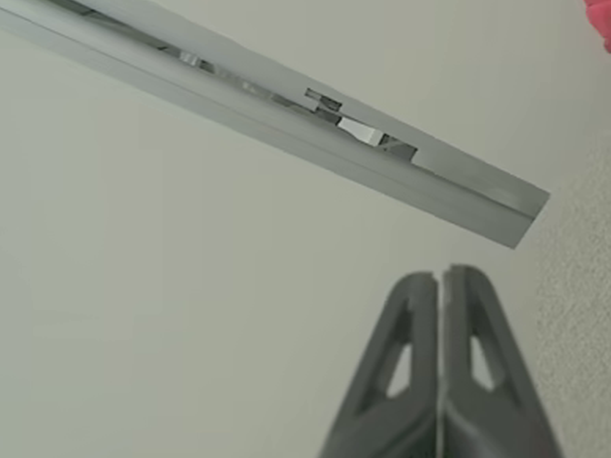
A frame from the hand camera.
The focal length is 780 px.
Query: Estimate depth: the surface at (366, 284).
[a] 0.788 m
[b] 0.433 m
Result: a
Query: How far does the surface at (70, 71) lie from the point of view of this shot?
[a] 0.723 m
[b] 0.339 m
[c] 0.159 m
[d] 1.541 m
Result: a
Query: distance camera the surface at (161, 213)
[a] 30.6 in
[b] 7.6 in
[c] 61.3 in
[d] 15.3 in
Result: a
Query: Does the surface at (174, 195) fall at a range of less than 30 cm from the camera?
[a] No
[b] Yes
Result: a
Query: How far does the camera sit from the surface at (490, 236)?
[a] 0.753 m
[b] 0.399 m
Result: a
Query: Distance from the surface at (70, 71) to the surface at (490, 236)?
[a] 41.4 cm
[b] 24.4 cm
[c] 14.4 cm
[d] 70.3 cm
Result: a
